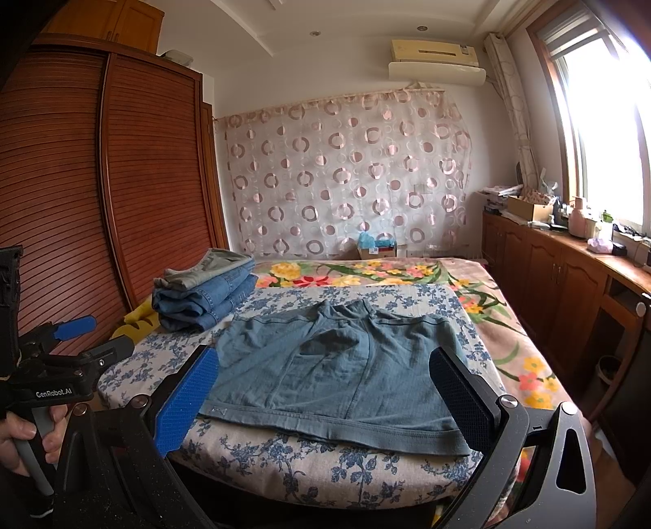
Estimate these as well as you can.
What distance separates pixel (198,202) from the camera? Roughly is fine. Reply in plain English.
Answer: About 1.3 m.
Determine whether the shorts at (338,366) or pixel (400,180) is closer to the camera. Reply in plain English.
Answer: The closer one is the shorts at (338,366).
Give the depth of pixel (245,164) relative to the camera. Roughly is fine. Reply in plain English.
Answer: The depth is 2.1 m.
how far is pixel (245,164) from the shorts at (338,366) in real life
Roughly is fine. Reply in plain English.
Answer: Roughly 2.2 m.
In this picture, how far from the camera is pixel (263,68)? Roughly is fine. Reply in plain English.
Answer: 1.8 m from the camera.
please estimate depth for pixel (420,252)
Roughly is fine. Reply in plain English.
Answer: I'd say 2.0 m.
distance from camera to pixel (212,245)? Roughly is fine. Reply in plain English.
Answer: Close to 1.4 m.
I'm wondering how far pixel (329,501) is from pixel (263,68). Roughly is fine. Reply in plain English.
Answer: Just about 2.8 m.
